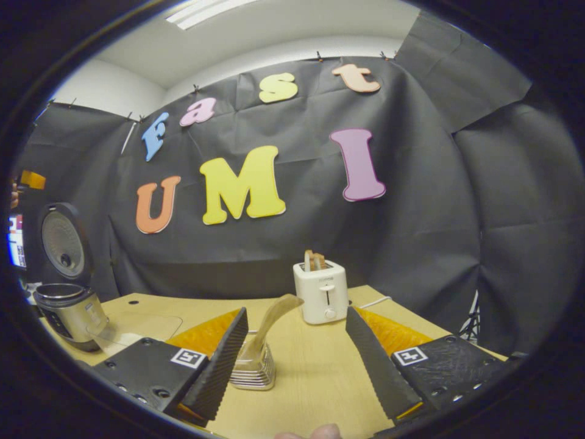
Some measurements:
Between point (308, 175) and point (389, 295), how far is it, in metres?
roughly 0.592 m
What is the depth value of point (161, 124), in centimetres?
roughly 93.7 cm
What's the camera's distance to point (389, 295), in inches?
roughly 25.5 in
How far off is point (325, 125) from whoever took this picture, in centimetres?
roughly 71.6 cm
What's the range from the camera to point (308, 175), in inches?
roughly 28.1 in
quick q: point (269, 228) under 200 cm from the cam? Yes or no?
yes
